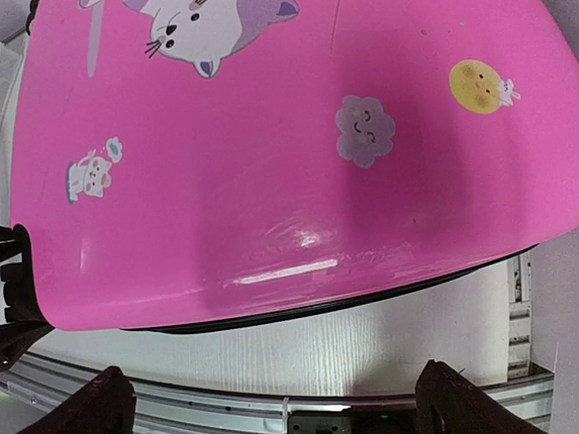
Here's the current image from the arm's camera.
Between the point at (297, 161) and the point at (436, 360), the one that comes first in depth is the point at (297, 161).
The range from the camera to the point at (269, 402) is 34 centimetres.
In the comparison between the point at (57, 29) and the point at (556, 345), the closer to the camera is the point at (57, 29).
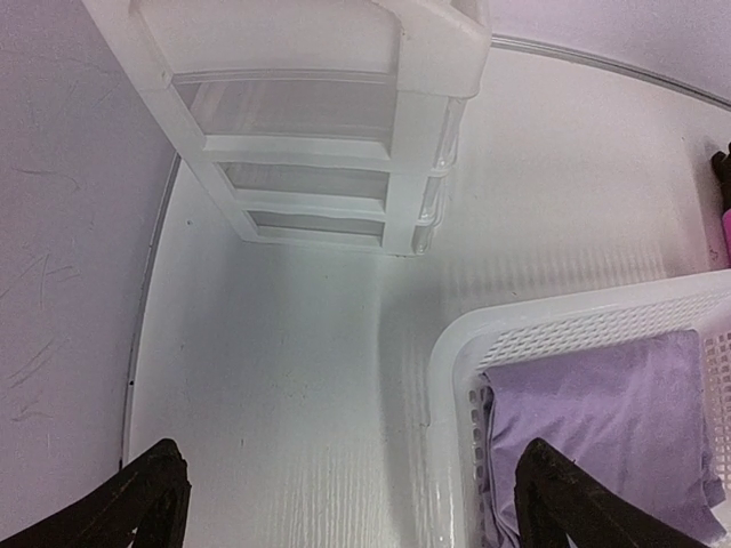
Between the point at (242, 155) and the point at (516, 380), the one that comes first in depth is the point at (242, 155).
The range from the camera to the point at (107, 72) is 26 centimetres.
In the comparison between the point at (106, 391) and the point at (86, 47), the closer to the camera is the point at (86, 47).
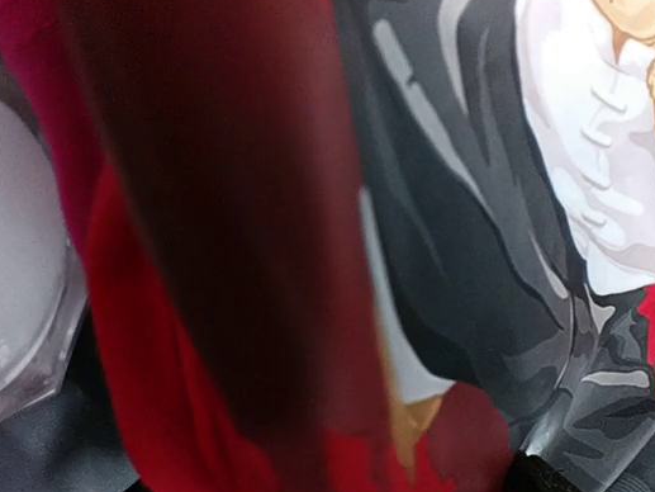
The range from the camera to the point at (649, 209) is 9 centimetres.
